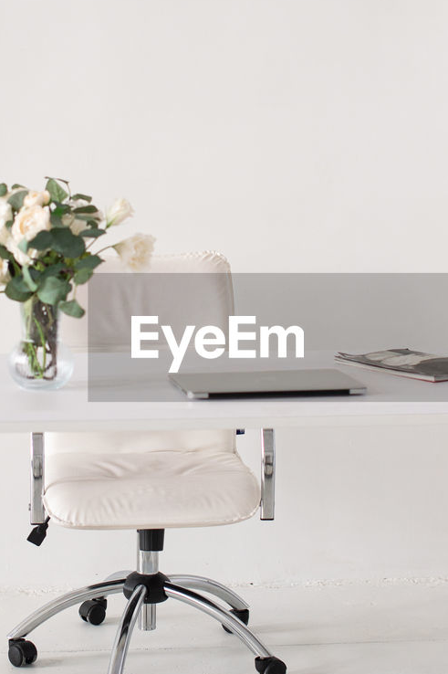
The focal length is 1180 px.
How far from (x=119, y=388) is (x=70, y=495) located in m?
0.34

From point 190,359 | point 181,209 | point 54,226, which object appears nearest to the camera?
point 54,226

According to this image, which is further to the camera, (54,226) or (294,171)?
(294,171)

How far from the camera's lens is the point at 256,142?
339cm

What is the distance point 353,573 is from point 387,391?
1.32 metres

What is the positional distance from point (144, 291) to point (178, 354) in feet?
1.18

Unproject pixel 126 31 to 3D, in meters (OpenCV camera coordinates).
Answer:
(-0.27, -0.86, 3.30)

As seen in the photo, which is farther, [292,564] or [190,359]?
[292,564]

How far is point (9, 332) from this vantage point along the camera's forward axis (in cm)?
340

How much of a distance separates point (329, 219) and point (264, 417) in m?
1.30

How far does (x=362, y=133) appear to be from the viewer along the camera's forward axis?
3423mm

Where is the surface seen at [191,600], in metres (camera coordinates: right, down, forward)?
(-0.08, 0.66, 2.95)

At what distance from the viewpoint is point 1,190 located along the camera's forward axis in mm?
2329

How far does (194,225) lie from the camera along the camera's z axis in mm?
3403

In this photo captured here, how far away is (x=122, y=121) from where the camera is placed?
131 inches

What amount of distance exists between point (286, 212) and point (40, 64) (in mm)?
813

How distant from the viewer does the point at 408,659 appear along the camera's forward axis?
3.06m

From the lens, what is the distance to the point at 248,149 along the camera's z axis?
3388 millimetres

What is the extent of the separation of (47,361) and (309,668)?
3.76ft

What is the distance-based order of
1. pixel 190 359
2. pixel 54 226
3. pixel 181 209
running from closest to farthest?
pixel 54 226 < pixel 190 359 < pixel 181 209

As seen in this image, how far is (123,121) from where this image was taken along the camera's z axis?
131 inches

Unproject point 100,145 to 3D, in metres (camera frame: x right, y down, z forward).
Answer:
(-0.35, -0.54, 3.34)

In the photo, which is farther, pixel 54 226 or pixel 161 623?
pixel 161 623
